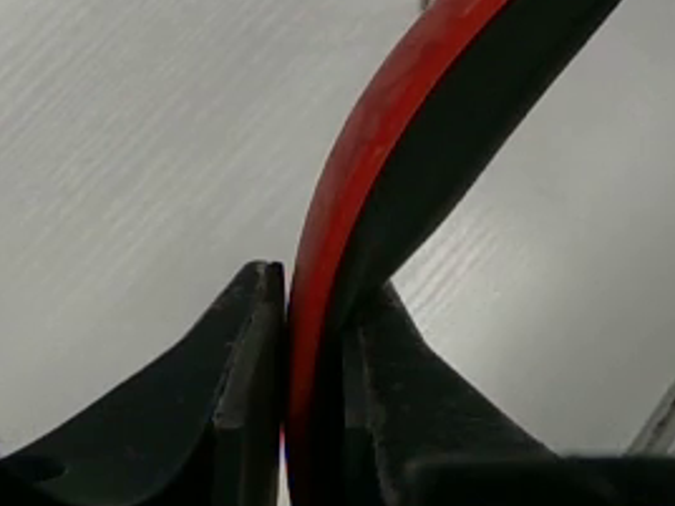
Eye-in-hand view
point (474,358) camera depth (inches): 14.4
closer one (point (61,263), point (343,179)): point (343,179)
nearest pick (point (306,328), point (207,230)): point (306,328)
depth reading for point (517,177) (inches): 14.7
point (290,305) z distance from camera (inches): 4.7
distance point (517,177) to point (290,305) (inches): 10.5
